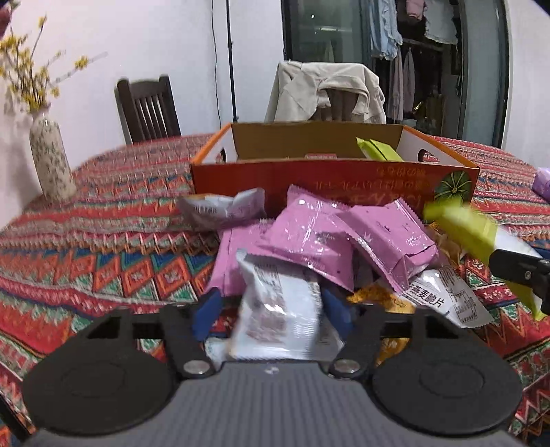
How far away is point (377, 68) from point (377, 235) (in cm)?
334.7

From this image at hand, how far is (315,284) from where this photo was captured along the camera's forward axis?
15.4cm

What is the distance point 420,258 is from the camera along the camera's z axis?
0.536 feet

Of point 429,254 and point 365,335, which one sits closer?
point 365,335

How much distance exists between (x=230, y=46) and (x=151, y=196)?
63.06 inches

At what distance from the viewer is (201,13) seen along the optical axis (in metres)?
1.200

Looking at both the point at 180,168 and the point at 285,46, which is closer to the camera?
the point at 180,168

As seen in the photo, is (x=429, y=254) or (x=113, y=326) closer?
(x=113, y=326)

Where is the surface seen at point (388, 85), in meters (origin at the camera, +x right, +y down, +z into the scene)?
(1.473, -1.806, 2.648)

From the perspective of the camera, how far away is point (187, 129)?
1.289 m

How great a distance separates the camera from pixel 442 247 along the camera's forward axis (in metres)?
0.206

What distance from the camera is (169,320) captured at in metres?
0.082

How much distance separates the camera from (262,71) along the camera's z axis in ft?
5.244

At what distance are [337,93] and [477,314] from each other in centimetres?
118.4

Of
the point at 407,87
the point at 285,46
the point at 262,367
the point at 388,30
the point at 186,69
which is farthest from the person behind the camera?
the point at 407,87

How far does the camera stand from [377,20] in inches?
68.03

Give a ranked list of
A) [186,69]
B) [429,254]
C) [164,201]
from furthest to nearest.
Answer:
[186,69], [164,201], [429,254]

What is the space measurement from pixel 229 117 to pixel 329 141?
149.3cm

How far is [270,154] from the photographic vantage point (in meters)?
0.448

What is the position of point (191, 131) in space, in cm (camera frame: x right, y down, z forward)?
(-45.5, -54.9, 133.5)

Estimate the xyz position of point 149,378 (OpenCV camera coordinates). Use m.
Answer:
(-0.030, 0.037, 0.050)

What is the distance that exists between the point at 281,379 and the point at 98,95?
87.2 cm

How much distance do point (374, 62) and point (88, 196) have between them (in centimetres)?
329.2
